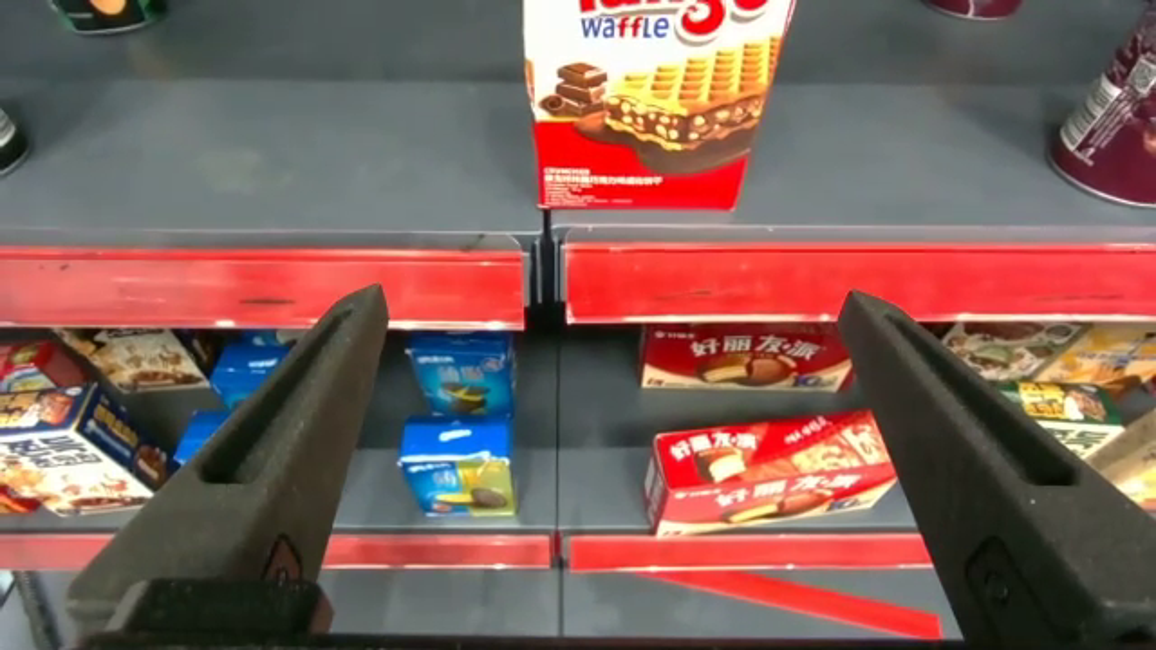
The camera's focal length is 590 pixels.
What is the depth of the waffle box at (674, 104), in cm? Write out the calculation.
Physical size ≈ 9.5 cm
Endpoints: (531, 104), (764, 104)
Size in pixels = 764 - 531 = 233 px
Distance = focal length * physical size / size in pixels = 590 * 9.5 / 233 = 24.1 cm
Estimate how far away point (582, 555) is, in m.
0.586
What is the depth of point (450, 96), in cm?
37.0
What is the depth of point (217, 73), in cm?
37.6
